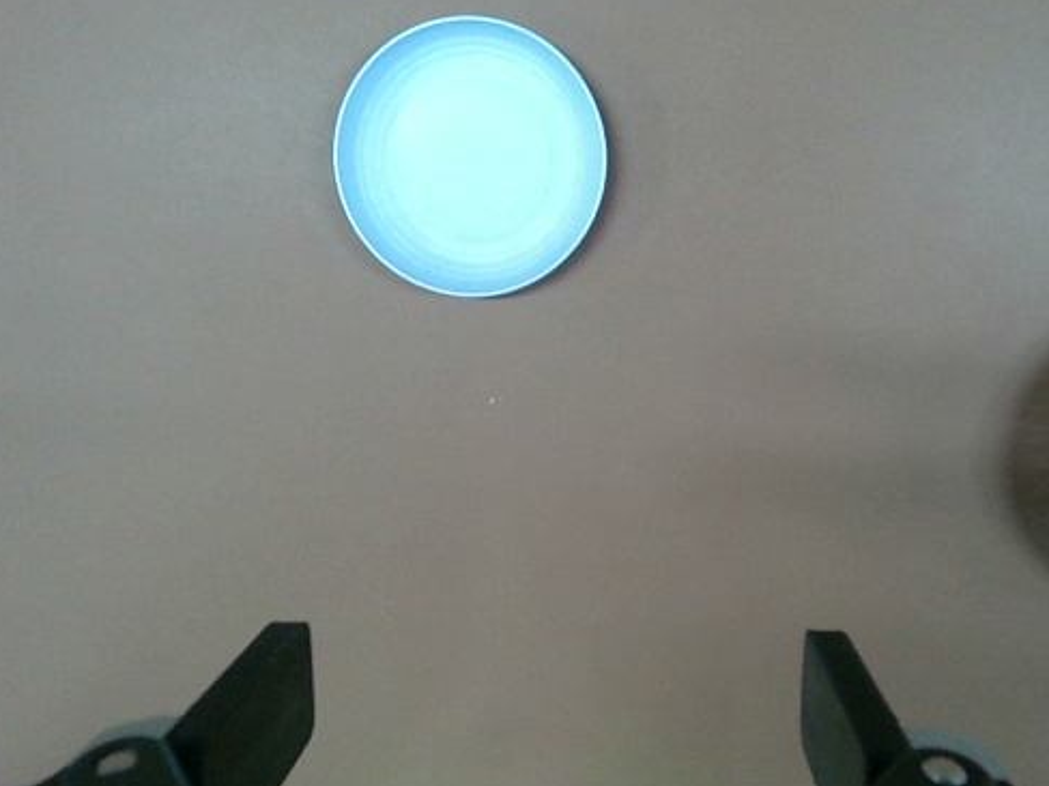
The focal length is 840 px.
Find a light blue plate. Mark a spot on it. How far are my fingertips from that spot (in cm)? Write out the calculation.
Where the fingertips would meet: pixel (558, 678), depth ≈ 16.4 cm
Light blue plate: pixel (473, 155), depth ≈ 62.0 cm
Ahead = object depth − fingertip depth = 62.0 − 16.4 = 45.6 cm
Right of the fingertips ≈ -9.2 cm
Down from the fingertips ≈ -21.7 cm
Total distance = √(ahead² + right² + down²) = √(45.6² + (-9.2)² + (-21.7)²) = 51.3 cm
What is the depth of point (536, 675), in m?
0.692
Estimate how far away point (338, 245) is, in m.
0.638
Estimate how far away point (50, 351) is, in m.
0.657
